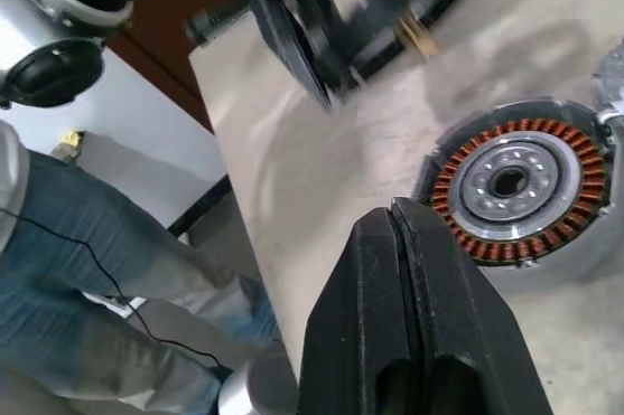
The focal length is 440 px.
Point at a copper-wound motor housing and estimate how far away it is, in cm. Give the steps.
Pixel: (530, 182)
Opposite edges: (476, 115), (603, 258)
Apparent size = √((603 - 476)² + (258 - 115)²) = 191 px
True size ≈ 8.7 cm
Distance from the camera = focal length × true size / apparent size = 440 × 8.7 / 191 = 20.0 cm
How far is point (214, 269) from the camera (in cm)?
91.2
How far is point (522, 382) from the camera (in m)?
0.058
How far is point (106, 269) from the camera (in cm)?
71.8
